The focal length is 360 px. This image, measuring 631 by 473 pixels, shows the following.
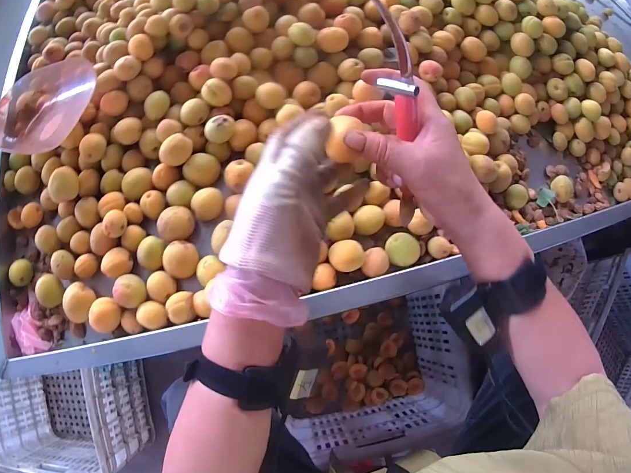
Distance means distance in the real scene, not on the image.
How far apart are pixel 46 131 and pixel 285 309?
0.439 m

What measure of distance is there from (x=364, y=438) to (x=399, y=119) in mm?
549

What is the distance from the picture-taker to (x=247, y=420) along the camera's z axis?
23.5 centimetres

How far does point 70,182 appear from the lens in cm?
37.7

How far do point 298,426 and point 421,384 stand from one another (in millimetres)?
305

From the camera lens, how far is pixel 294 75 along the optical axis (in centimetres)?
47.7

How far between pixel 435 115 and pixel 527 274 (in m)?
0.147

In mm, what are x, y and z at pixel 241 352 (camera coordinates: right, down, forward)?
(-51, 79, 232)

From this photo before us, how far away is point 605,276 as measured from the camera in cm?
70.6

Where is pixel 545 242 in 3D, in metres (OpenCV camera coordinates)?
(0.340, 0.003, 0.448)

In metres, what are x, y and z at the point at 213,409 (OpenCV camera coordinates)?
(-0.073, 0.125, 0.227)

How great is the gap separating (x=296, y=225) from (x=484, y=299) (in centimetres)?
17.1

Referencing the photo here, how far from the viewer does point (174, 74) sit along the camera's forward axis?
445 mm

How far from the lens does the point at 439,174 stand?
0.247m

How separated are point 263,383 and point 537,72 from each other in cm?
68.4

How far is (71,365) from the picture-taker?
0.330m

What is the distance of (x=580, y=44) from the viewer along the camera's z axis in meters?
0.484

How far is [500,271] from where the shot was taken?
0.261 metres
